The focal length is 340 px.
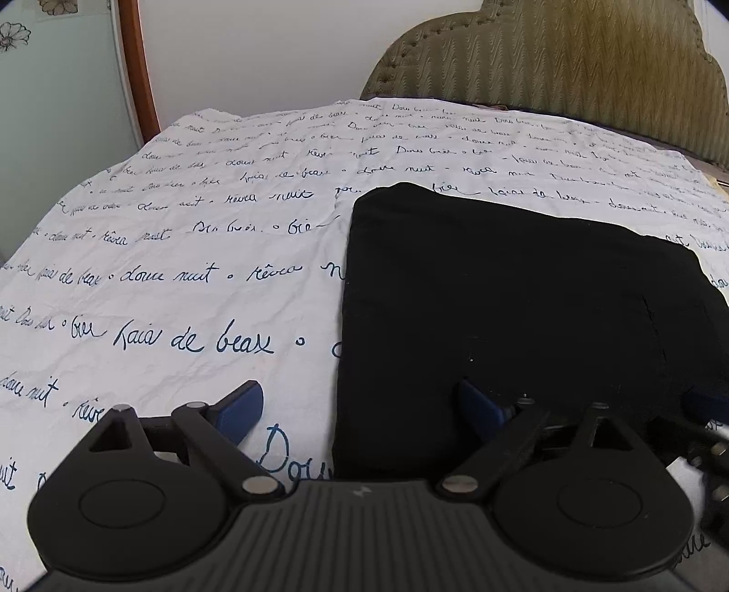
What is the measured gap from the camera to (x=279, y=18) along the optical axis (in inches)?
29.58

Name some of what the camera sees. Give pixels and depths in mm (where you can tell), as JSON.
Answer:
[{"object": "black pants", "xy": [500, 310], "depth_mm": 170}, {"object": "wood-framed glass door", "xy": [132, 68]}, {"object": "padded olive headboard", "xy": [569, 68], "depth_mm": 779}]

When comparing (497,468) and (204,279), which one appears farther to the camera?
(204,279)

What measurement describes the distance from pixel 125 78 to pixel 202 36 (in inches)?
12.08

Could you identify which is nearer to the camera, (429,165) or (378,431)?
(378,431)

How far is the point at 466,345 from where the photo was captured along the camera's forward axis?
0.157 m

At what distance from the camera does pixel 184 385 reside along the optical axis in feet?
0.523

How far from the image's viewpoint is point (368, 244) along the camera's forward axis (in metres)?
0.221

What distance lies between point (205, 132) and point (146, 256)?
17.49 inches

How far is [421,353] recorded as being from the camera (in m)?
0.156

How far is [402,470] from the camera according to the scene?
11.5cm

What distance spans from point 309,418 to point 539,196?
0.999 ft

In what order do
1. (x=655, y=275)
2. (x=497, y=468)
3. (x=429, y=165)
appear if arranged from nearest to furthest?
(x=497, y=468), (x=655, y=275), (x=429, y=165)

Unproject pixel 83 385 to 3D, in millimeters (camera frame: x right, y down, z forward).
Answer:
(-172, 50, 153)

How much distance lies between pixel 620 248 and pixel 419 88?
924 mm

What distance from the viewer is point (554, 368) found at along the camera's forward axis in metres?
0.141

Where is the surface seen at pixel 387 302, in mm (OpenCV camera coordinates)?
(13, -1, 181)

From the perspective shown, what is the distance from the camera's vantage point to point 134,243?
10.84 inches
